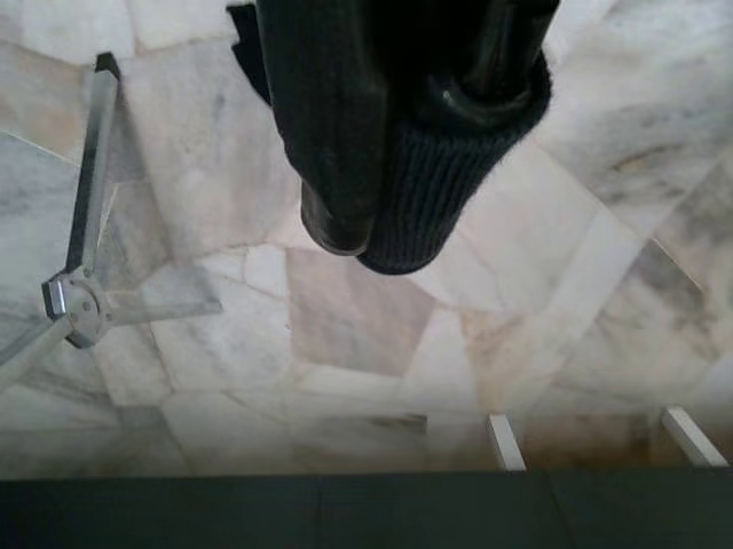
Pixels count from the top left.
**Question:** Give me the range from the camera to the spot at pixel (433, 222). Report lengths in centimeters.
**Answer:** 7.5

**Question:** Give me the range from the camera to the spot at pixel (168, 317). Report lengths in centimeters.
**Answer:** 66.7

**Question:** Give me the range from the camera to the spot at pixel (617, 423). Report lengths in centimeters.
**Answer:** 101.2

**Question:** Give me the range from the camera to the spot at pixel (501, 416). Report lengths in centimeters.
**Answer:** 97.3

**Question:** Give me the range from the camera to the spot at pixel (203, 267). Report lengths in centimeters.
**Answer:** 80.0

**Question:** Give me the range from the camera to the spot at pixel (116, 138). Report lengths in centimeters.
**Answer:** 68.3

